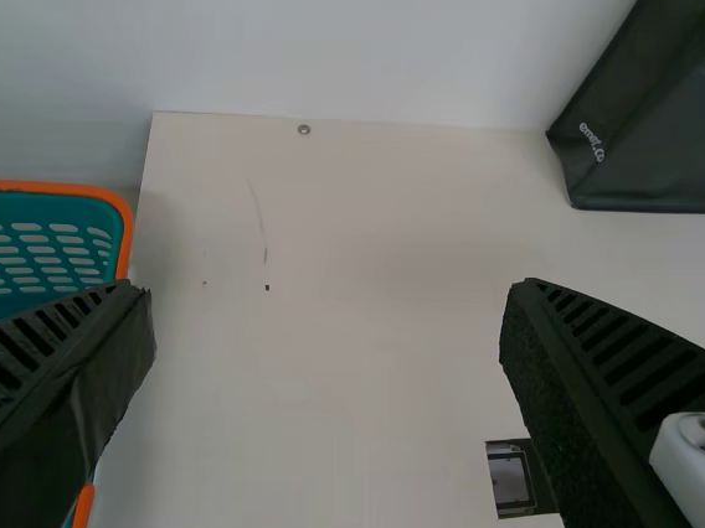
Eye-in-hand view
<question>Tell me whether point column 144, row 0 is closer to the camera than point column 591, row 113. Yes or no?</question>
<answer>yes</answer>
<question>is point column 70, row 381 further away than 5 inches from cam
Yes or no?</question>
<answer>no</answer>
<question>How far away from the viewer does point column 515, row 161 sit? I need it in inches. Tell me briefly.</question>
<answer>Approximately 23.4 inches.</answer>
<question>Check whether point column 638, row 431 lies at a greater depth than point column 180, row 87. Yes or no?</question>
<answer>no</answer>
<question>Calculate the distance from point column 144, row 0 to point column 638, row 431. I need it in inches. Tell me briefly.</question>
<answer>Looks like 20.0 inches.</answer>
